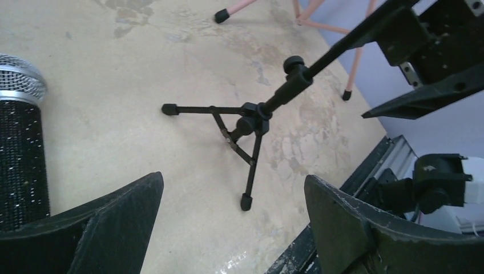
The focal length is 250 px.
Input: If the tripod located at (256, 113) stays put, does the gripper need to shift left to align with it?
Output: nope
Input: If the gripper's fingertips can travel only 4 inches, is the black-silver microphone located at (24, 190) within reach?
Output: nope
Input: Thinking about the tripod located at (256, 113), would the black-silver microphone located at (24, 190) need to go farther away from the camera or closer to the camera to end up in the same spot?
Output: farther
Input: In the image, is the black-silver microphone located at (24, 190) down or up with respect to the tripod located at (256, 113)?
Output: down
